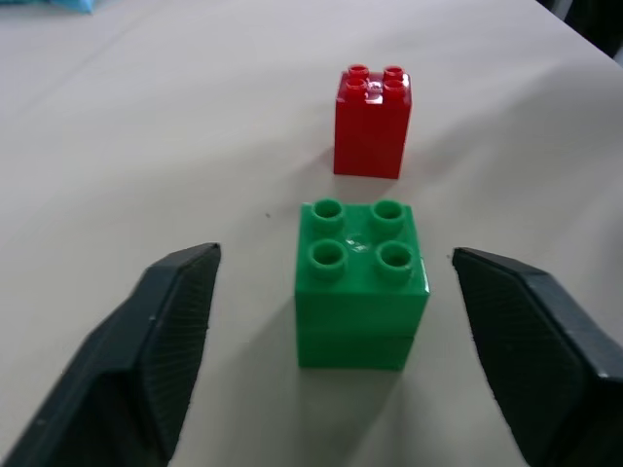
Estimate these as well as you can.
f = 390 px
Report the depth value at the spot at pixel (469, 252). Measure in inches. Somewhere near 4.0 inches.
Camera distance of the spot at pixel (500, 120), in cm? The spot at pixel (500, 120) sits about 22.1 centimeters away.
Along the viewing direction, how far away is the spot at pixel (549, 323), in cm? Roughly 6.4 centimeters.
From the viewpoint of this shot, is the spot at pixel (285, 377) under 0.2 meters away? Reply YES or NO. YES
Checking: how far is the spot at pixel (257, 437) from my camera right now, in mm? I'd say 100 millimeters.
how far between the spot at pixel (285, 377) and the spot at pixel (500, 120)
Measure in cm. It's about 19.3 centimeters.
